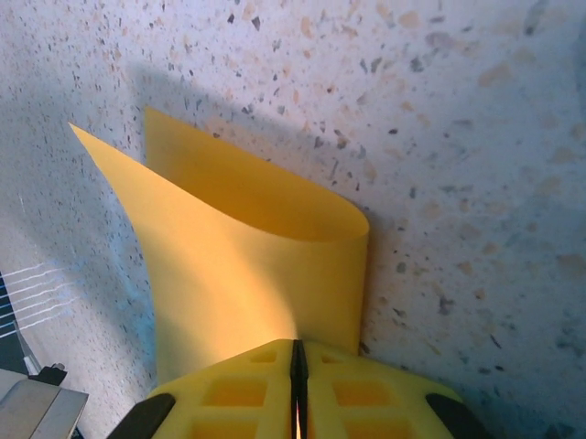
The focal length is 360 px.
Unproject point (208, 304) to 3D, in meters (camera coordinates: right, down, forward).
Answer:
(-0.029, 0.028, 0.122)

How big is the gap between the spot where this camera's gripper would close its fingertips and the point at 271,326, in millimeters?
12

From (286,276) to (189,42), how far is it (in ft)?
0.21

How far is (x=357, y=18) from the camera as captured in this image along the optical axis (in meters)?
0.06

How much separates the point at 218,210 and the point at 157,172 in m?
0.03

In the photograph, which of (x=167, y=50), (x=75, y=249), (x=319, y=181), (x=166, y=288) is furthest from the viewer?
(x=75, y=249)

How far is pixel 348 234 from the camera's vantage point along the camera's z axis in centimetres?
7.3

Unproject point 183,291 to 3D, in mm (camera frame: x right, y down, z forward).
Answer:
(-41, 25, 132)

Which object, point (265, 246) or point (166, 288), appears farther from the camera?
point (166, 288)

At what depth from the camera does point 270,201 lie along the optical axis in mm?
86

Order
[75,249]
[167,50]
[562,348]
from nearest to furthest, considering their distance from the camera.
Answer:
1. [562,348]
2. [167,50]
3. [75,249]

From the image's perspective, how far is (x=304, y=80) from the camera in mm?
71

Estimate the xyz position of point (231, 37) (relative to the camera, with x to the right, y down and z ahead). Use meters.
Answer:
(-0.014, -0.043, 0.081)

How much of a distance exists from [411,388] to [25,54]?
240mm

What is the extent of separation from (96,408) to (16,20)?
0.31 m

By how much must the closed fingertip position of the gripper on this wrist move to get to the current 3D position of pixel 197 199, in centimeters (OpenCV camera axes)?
(-3.0, -4.2, 1.4)

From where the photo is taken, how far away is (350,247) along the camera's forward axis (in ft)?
0.24

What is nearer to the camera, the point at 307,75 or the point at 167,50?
the point at 307,75

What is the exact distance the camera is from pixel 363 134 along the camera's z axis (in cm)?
6.5

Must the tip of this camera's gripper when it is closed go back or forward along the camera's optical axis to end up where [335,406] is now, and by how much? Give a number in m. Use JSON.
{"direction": "back", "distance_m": 0.034}

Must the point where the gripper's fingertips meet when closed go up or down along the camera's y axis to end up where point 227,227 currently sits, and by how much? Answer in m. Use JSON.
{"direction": "up", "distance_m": 0.033}

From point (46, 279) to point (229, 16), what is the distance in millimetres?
335

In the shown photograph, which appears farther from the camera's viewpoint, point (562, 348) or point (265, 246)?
point (265, 246)

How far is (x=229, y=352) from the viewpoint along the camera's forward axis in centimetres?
12.2

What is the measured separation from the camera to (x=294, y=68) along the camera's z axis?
0.235 ft

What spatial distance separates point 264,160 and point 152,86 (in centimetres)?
5.3

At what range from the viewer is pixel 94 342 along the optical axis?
10.04 inches
